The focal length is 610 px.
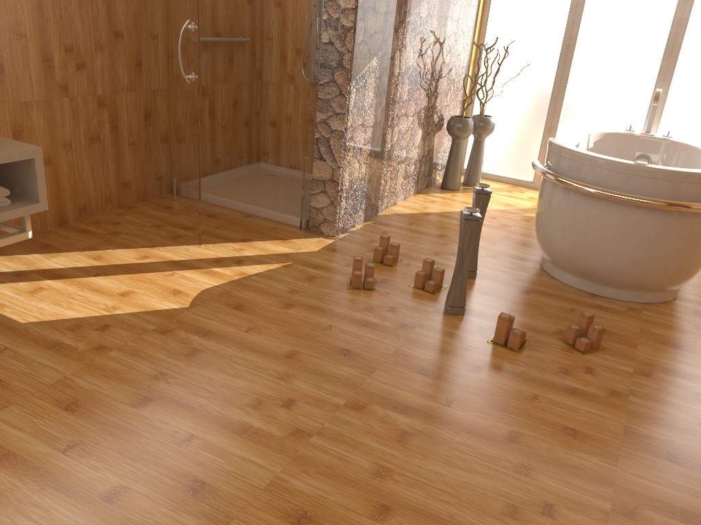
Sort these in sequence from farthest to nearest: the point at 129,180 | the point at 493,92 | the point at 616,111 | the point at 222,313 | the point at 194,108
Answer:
1. the point at 493,92
2. the point at 616,111
3. the point at 129,180
4. the point at 194,108
5. the point at 222,313

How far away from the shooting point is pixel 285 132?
4.52 m

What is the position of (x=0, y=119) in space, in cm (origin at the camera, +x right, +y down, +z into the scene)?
(-161, -66, 279)

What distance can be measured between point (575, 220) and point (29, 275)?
248 centimetres

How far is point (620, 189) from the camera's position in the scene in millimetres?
2673

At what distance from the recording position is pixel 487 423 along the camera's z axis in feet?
6.46

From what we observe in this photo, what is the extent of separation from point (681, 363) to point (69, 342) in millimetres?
2368

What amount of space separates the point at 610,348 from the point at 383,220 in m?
1.67

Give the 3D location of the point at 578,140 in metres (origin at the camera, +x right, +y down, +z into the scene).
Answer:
(1.38, -0.74, 3.66)

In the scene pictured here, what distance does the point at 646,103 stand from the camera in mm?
4378

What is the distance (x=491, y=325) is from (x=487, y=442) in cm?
80

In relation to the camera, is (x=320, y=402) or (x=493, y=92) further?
(x=493, y=92)

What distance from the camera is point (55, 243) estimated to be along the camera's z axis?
301 centimetres

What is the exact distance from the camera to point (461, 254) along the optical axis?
8.45ft

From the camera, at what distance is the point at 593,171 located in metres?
2.73

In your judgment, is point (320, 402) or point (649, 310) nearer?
point (320, 402)

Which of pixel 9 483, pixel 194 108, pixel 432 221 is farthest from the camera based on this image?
pixel 432 221

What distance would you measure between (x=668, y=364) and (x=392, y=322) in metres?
1.12

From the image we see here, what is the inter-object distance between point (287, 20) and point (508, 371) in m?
3.05

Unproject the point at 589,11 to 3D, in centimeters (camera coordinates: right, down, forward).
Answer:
(172, -181, 437)

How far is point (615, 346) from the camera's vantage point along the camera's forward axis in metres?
2.54

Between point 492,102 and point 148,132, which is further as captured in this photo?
point 492,102

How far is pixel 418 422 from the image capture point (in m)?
1.94
